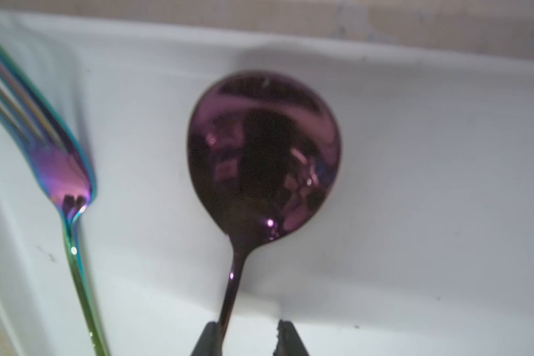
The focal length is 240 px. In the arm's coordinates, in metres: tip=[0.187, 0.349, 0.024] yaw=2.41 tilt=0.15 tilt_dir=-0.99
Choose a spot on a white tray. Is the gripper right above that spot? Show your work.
White tray: at (436, 285)
Going straight down, the gripper lands at: (256, 309)
Error right in the picture: about 0.062 m
Error up in the picture: about 0.021 m
Picture right, in the arm's axes = (cos(yaw), sin(yaw)) = (cos(2.41), sin(2.41)) = (-0.744, 0.668)
Picture up, in the arm's axes = (-sin(yaw), cos(yaw)) = (-0.668, -0.744)
Move = error right * picture right + error up * picture up = 0.062 * (-0.744, 0.668) + 0.021 * (-0.668, -0.744) = (-0.060, 0.026) m
Target = tip + move = (0.187, 0.349) + (-0.060, 0.026) = (0.127, 0.375) m
Length of the move = sqrt((-0.060)^2 + 0.026^2) = 0.065 m
Lined up (within 0.02 m)? 0.065 >= 0.02, so no
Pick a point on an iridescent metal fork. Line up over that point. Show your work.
Iridescent metal fork: at (0, 83)
Going straight down, the gripper lands at: (256, 309)
Error right in the picture: about -0.073 m
Error up in the picture: about 0.081 m
Picture right, in the arm's axes = (cos(yaw), sin(yaw)) = (cos(2.41), sin(2.41)) = (-0.744, 0.668)
Picture up, in the arm's axes = (-sin(yaw), cos(yaw)) = (-0.668, -0.744)
Move = error right * picture right + error up * picture up = -0.073 * (-0.744, 0.668) + 0.081 * (-0.668, -0.744) = (0.000, -0.109) m
Target = tip + move = (0.187, 0.349) + (0.000, -0.109) = (0.187, 0.240) m
Length of the move = sqrt(0.000^2 + (-0.109)^2) = 0.109 m
Lined up to begin with (within 0.02 m)? 0.109 >= 0.02, so no
